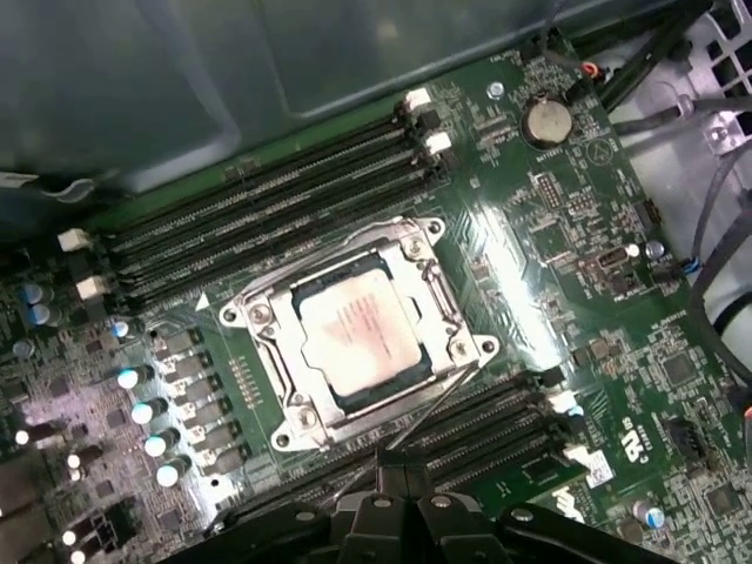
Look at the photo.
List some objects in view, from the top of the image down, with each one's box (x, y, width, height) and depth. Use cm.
- green motherboard: [0, 48, 752, 515]; 20.5 cm
- black RAM slot: [114, 114, 295, 120]; 20.1 cm
- black RAM slot: [112, 135, 305, 127]; 19.8 cm
- black RAM slot: [113, 140, 299, 124]; 19.9 cm
- black cable: [691, 140, 61, 118]; 16.4 cm
- black RAM slot: [127, 155, 290, 131]; 19.6 cm
- black RAM slot: [130, 172, 308, 137]; 20.0 cm
- black cable: [687, 209, 65, 178]; 16.5 cm
- silver CPU processor: [220, 217, 279, 234]; 18.9 cm
- black cable: [713, 291, 39, 45]; 21.1 cm
- cylindrical capacitor: [29, 303, 32, 24]; 18.3 cm
- cylindrical capacitor: [118, 365, 35, 25]; 18.3 cm
- cylindrical capacitor: [130, 398, 37, 27]; 18.1 cm
- cylindrical capacitor: [15, 422, 44, 23]; 17.9 cm
- cylindrical capacitor: [145, 428, 35, 30]; 18.0 cm
- cylindrical capacitor: [67, 445, 36, 24]; 17.9 cm
- cylindrical capacitor: [156, 456, 34, 32]; 18.0 cm
- cylindrical capacitor: [632, 501, 33, 28]; 19.0 cm
- cylindrical capacitor: [62, 518, 32, 28]; 17.3 cm

